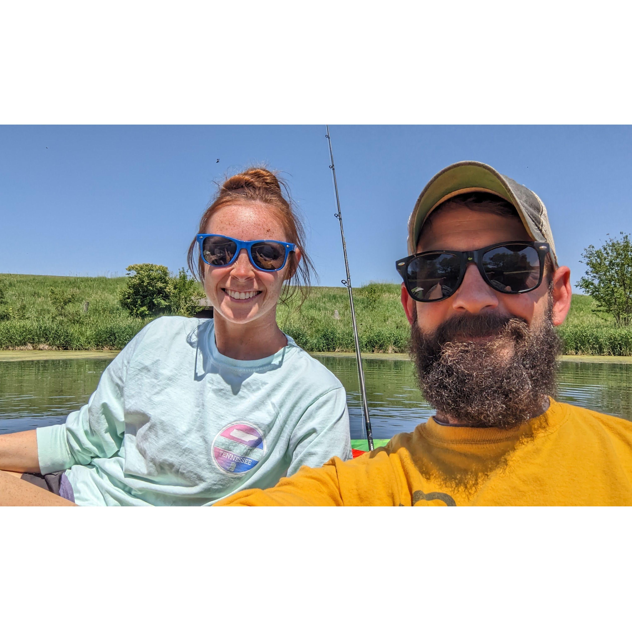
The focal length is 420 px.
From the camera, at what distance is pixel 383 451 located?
950mm

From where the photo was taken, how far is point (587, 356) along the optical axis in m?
9.73

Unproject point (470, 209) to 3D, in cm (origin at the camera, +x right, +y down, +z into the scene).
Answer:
(33, -23, 92)

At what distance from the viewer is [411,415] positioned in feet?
17.6

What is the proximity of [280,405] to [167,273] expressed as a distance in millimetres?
14683

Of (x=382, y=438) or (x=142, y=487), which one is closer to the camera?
(x=142, y=487)

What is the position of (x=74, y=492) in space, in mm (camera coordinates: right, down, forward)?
(-714, 521, 1249)

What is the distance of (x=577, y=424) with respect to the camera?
2.62 feet

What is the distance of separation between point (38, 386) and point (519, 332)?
899cm

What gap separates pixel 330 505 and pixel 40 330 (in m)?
13.1

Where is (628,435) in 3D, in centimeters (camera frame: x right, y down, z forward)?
(56, 21, 76)

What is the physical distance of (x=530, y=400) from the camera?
2.71 feet

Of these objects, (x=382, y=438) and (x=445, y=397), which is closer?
(x=445, y=397)

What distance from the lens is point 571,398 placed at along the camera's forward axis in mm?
6206

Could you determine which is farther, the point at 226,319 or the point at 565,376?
the point at 565,376

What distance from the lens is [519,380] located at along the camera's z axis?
32.9 inches

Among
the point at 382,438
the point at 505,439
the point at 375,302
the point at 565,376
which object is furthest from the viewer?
the point at 565,376

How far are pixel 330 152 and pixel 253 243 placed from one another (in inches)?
56.5

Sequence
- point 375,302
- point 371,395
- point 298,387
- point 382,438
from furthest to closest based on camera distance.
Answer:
point 371,395 → point 375,302 → point 382,438 → point 298,387

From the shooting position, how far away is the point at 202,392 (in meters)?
1.17

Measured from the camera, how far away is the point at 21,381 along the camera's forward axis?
844 centimetres

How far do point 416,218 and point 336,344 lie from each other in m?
8.36

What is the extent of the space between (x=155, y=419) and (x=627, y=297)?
7.12 meters
